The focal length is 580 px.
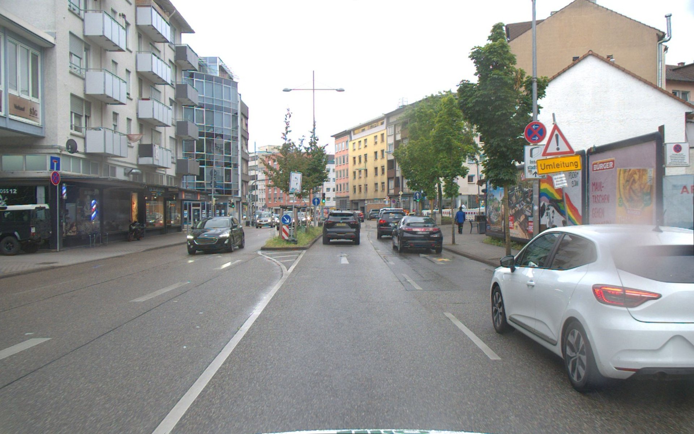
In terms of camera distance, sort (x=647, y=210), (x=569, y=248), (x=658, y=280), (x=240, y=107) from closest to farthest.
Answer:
(x=658, y=280), (x=569, y=248), (x=647, y=210), (x=240, y=107)

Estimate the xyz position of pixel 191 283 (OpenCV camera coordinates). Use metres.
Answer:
(-3.53, 1.45, 12.76)

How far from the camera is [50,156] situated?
26.7m

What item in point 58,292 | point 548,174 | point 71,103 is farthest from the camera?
point 71,103

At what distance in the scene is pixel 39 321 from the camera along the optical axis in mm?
8336

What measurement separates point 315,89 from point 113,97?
17313mm

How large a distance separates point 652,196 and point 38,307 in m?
12.6

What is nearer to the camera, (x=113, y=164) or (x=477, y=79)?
(x=477, y=79)

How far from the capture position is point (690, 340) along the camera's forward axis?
4.36 metres

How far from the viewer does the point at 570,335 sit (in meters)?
5.56

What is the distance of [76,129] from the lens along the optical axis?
29.0 metres

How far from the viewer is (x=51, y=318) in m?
8.58

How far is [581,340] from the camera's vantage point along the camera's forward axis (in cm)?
531

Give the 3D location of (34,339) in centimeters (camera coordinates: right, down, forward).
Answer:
(-389, 146, 714)

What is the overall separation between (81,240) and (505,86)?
2223cm

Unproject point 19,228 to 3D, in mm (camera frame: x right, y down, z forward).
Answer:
(-14053, 596, 24598)

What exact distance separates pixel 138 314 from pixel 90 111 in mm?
24950

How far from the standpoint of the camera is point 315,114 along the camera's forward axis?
44.4 m

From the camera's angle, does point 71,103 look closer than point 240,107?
Yes

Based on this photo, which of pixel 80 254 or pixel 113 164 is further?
pixel 113 164

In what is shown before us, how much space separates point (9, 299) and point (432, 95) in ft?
157

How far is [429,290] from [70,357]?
7201 millimetres

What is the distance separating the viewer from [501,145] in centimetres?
1799
